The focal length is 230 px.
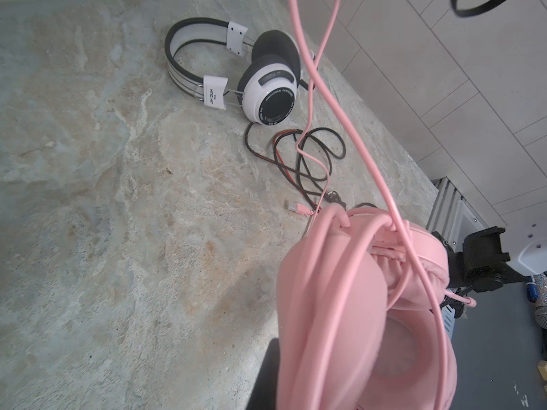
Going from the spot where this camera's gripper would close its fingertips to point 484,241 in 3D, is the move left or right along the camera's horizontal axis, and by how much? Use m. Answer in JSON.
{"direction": "right", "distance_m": 0.349}

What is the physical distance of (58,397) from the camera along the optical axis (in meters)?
0.213

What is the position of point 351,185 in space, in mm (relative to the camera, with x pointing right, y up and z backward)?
(166, 38, -480)

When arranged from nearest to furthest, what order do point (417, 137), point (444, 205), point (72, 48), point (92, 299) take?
1. point (92, 299)
2. point (72, 48)
3. point (444, 205)
4. point (417, 137)

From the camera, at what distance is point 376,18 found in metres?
0.567

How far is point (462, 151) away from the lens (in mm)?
594

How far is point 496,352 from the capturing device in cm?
47.1

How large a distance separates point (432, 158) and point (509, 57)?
243mm

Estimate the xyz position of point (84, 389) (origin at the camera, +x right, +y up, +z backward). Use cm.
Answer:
(-18.4, -16.8, -22.2)

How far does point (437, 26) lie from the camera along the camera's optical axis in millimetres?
510

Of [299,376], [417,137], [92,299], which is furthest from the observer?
[417,137]

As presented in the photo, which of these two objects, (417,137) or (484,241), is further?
(417,137)

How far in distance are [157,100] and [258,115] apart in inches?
6.10

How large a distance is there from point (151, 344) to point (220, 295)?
8.7 cm

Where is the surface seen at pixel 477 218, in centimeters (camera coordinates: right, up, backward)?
(59.3, -3.8, -63.8)

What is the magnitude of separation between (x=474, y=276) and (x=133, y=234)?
525mm

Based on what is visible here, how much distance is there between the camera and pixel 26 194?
0.263 meters

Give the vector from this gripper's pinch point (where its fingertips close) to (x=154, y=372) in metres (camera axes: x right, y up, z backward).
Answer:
(-0.132, -0.115, -0.155)

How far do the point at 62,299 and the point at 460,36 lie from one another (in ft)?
2.616

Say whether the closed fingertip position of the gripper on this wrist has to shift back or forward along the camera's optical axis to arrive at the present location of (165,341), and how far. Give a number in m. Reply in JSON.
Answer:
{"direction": "forward", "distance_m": 0.169}

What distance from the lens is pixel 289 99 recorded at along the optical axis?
0.383 metres

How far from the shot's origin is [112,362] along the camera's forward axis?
0.237 m

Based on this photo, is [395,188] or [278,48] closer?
[278,48]

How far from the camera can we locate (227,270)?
0.316m

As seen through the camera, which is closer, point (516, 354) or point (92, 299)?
point (92, 299)

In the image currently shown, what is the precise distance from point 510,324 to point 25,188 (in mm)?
948

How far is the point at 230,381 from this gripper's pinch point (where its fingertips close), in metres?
0.236
